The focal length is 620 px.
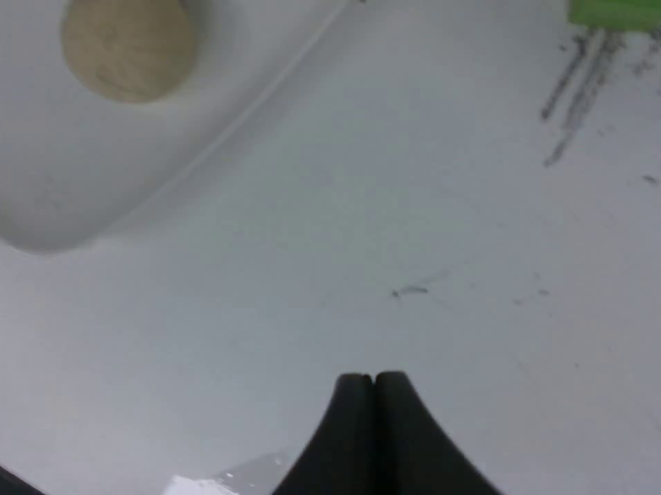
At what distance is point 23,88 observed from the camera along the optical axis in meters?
0.289

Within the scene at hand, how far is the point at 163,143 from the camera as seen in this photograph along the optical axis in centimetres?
28.9

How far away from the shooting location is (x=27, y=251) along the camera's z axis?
0.296 meters

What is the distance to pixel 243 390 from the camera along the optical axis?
300 mm

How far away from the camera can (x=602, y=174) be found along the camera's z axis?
11.37 inches

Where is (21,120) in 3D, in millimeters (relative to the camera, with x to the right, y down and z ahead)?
(-140, -58, 290)

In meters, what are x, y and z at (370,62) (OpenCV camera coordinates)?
(0.018, -0.085, 0.287)

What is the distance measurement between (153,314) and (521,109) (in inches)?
7.74

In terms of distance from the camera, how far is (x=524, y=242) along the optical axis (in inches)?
11.51

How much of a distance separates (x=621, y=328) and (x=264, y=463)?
0.599 ft

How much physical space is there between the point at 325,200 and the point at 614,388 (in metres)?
0.165

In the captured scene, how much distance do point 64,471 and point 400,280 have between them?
0.611 feet

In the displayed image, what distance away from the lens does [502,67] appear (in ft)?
0.938

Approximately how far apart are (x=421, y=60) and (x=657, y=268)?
148 mm

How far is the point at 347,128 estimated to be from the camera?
0.290 m

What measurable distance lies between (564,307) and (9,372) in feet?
0.870

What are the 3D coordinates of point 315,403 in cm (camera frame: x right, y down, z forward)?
(-0.7, 7.5, 29.9)

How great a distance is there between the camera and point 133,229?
295 mm
